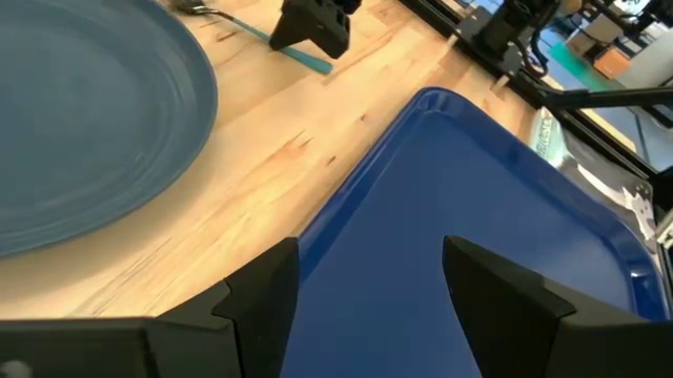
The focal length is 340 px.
Is the camera more than 46 centimetres away from the spot at pixel (88,175)?
Answer: no
Is the camera more than 10 centimetres away from the spot at pixel (484,341)?
Answer: no
Is the camera more than 110 centimetres away from the spot at pixel (603,95)?
Answer: no
Is the camera more than 18 centimetres away from the spot at pixel (140,20)?
Answer: yes
Is the camera more than 80 centimetres away from the spot at pixel (606,261)?
Answer: no
Is the camera more than 20 centimetres away from the spot at pixel (169,43)?
Answer: yes
What distance separates the spot at pixel (339,292) from the camera?
Answer: About 23.5 centimetres from the camera.
